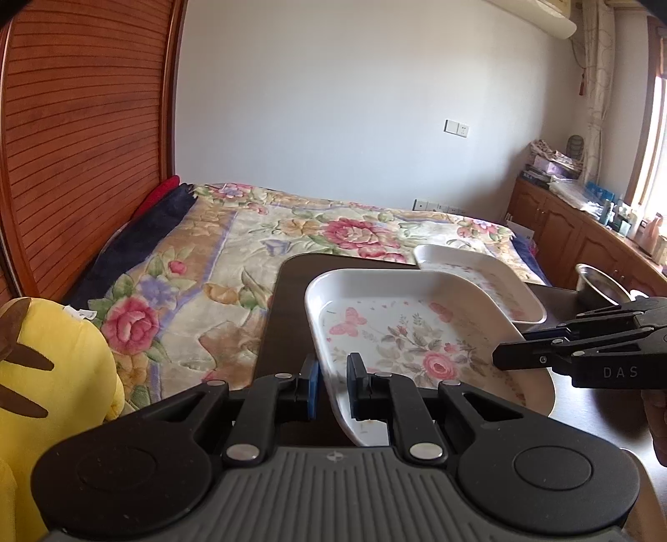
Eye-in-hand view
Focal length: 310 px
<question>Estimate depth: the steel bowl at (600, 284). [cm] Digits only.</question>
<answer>37.6</answer>
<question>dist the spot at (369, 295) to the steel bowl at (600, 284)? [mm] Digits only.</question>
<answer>440</answer>
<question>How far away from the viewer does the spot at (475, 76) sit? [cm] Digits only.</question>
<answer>145.4</answer>
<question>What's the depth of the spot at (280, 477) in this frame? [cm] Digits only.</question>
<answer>5.4</answer>
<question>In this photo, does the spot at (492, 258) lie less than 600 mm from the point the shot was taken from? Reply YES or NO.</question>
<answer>YES.</answer>
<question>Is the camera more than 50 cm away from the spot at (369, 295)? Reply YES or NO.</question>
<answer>NO.</answer>
